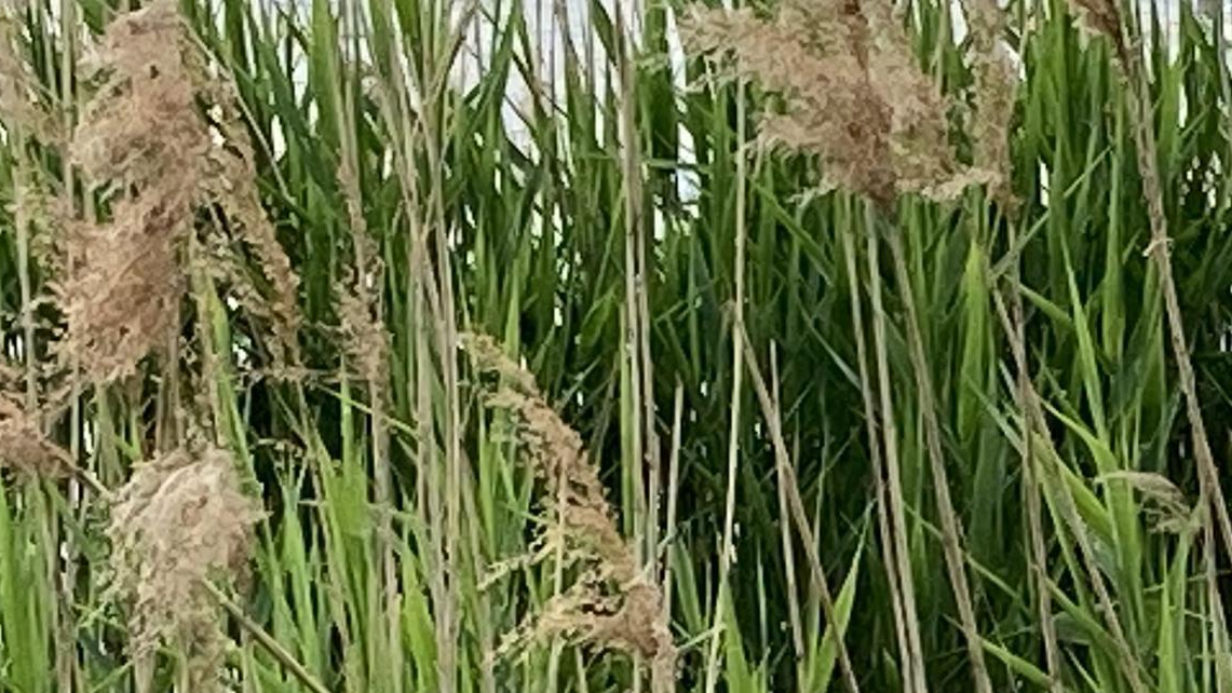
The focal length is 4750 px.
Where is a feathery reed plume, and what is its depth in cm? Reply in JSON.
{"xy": [576, 527], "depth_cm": 357.6}
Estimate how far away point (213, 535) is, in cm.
335.2
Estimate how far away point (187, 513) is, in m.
3.355
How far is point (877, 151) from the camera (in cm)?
357.9
